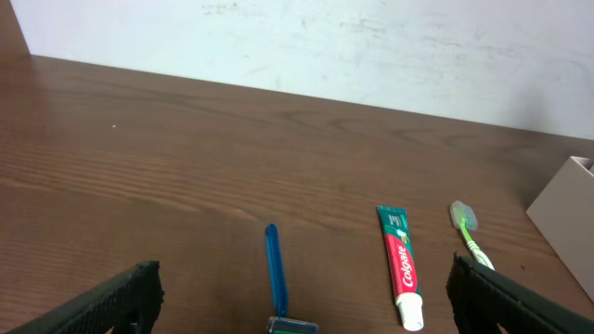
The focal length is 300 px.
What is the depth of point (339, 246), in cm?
30.8
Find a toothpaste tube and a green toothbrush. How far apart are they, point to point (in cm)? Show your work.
Toothpaste tube: at (393, 214), depth ≈ 34.0 cm
Green toothbrush: at (465, 221), depth ≈ 34.7 cm
Difference in the image plane ≈ 8.7 cm
Depth difference = 34.7 - 34.0 = 0.7 cm
Distance = √(difference in the image plane² + depth difference²) = √(8.7² + 0.7²) = 8.7 cm
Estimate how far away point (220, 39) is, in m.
0.54
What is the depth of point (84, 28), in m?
0.54
